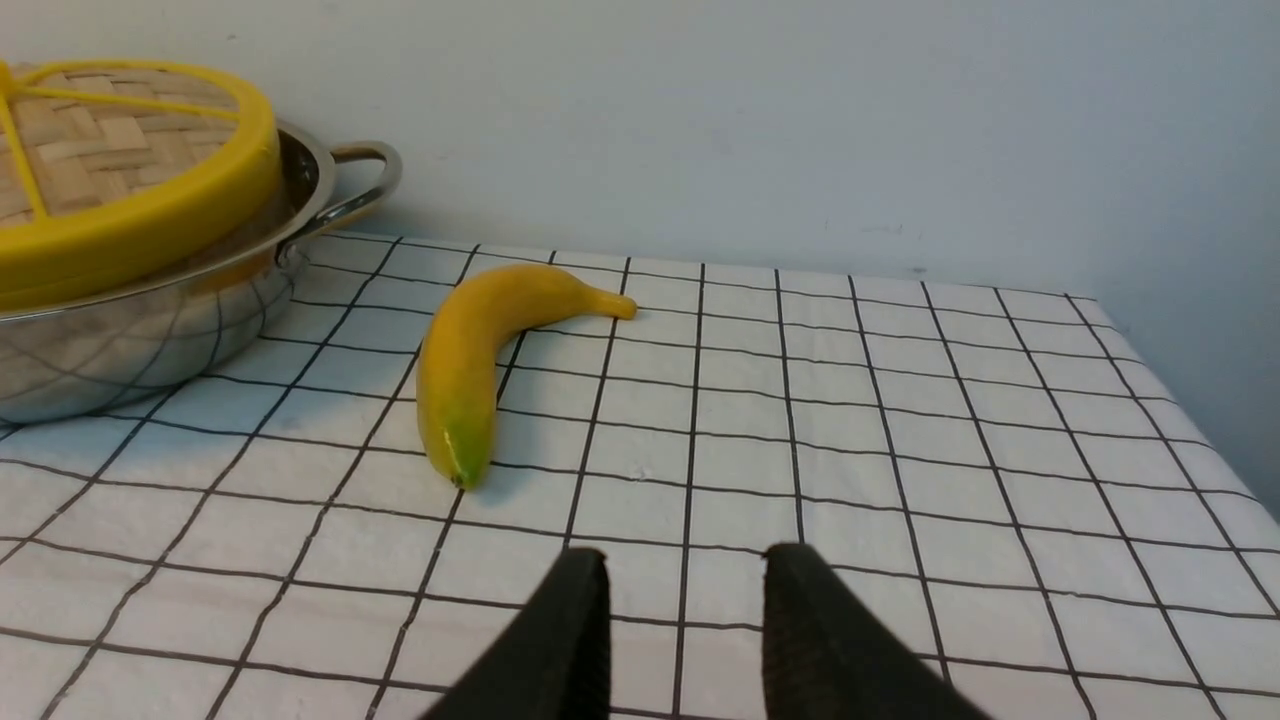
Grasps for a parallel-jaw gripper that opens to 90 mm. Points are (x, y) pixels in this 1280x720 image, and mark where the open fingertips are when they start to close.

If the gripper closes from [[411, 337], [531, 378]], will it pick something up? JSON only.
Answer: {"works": true}

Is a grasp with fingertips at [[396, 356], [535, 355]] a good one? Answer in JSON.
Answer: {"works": true}

